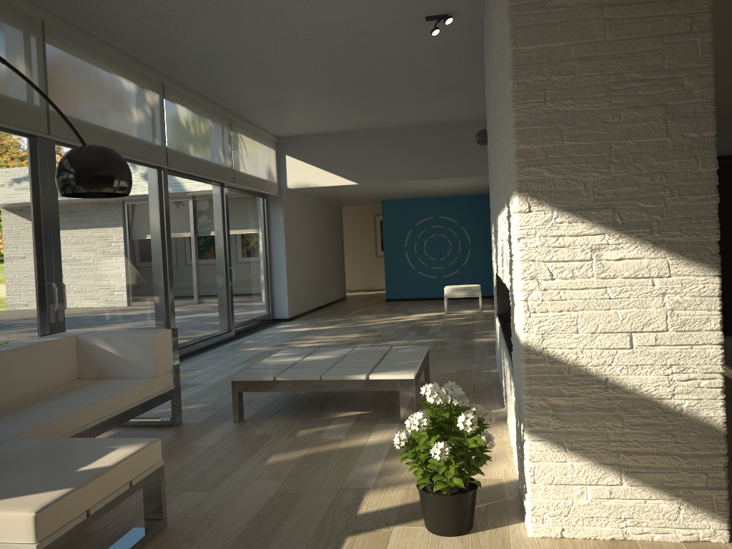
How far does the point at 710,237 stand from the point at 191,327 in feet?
20.4

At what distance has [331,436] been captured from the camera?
12.5 ft

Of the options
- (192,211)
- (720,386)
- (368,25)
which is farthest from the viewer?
(192,211)

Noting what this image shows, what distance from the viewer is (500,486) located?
9.47 feet

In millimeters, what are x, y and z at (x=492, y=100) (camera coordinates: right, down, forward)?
(830, -1086, 4148)

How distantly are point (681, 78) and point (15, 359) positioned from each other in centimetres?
350

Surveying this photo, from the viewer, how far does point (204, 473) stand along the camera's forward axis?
10.7ft

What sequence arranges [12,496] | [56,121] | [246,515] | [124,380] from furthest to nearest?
[56,121], [124,380], [246,515], [12,496]

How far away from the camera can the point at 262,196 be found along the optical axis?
1040 centimetres

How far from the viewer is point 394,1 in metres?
4.98

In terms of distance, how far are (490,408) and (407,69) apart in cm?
406

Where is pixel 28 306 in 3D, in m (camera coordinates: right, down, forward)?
(-2.47, 0.29, 4.64)

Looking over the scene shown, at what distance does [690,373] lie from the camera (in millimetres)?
2264

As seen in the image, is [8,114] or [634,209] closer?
[634,209]

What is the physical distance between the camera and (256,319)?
989 centimetres

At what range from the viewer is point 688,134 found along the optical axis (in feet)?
7.33

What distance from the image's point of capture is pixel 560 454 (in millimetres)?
2342

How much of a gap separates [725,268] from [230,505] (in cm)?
616

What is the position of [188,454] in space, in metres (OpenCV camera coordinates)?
(-1.00, 1.06, 3.57)

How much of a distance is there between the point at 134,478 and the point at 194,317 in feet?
17.3

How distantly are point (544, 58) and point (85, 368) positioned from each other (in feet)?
10.8

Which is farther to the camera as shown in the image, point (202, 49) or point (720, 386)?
point (202, 49)

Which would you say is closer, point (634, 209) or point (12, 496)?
point (12, 496)
